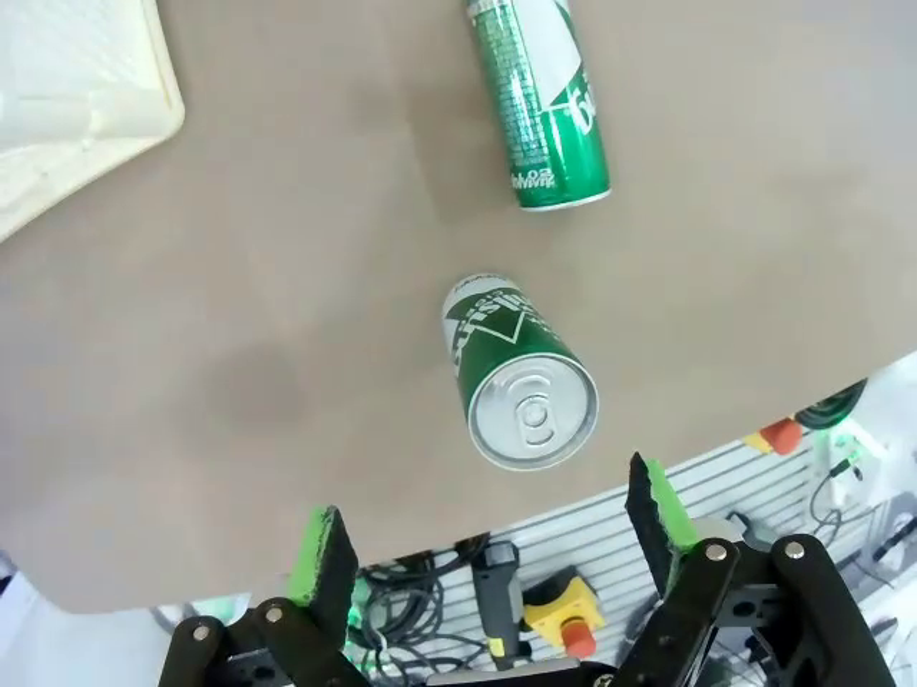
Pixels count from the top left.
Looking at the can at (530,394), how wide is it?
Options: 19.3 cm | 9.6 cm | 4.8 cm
4.8 cm
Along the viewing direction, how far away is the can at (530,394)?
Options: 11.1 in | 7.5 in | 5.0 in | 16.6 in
7.5 in
